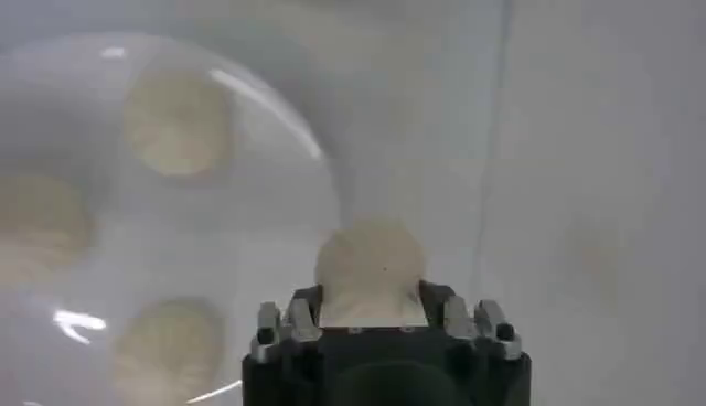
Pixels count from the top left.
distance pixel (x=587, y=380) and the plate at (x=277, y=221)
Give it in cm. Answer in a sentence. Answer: distance from pixel (x=587, y=380) to the plate at (x=277, y=221) is roughly 33.2 cm
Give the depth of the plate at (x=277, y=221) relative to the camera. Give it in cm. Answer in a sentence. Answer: From the viewpoint of this photo, the plate at (x=277, y=221) is 31.6 cm away.
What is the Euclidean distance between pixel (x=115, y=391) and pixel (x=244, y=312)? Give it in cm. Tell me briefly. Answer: Straight-line distance, pixel (x=115, y=391) to pixel (x=244, y=312): 10.8 cm.
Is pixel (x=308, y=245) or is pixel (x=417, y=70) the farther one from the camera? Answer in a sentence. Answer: Of pixel (x=308, y=245) and pixel (x=417, y=70), the one farther from the camera is pixel (x=417, y=70).
